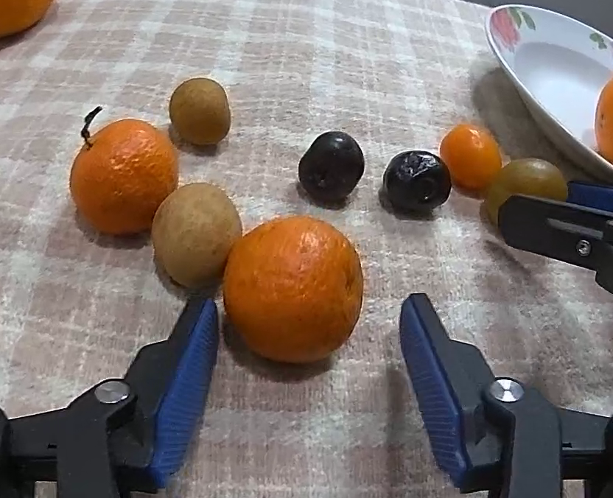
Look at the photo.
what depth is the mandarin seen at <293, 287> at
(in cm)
10.6cm
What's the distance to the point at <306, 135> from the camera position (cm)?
18.3cm
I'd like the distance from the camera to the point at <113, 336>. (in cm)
11.9cm
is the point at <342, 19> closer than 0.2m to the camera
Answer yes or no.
no
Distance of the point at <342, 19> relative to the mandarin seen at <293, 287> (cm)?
20.3cm
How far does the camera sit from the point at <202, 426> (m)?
0.111m
